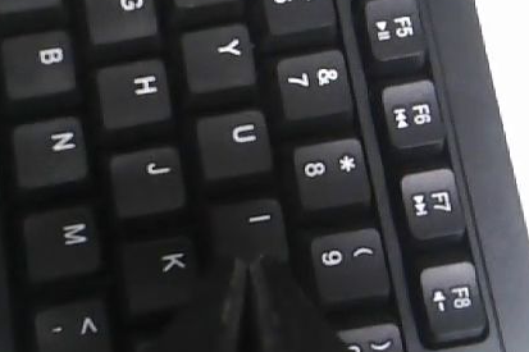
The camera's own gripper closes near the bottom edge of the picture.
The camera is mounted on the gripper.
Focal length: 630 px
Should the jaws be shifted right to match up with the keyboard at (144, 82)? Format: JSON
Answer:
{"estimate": false}
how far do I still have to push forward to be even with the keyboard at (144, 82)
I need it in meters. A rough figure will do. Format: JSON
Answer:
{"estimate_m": 0.03}
